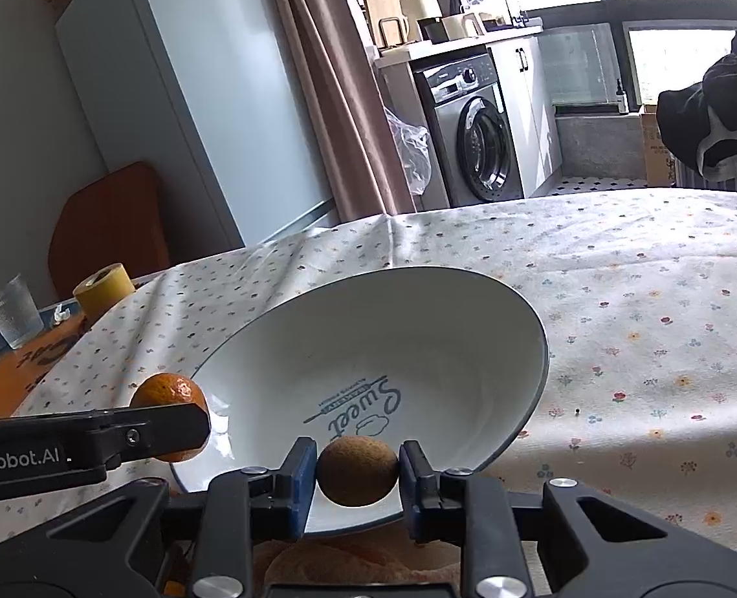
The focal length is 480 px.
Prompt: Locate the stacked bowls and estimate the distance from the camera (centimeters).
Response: I'd need a view that shows the stacked bowls, and this one doesn't.

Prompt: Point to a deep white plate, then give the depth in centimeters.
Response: [451, 322], 28 cm

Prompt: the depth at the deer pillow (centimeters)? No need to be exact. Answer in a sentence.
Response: No deer pillow in view, so I can't say.

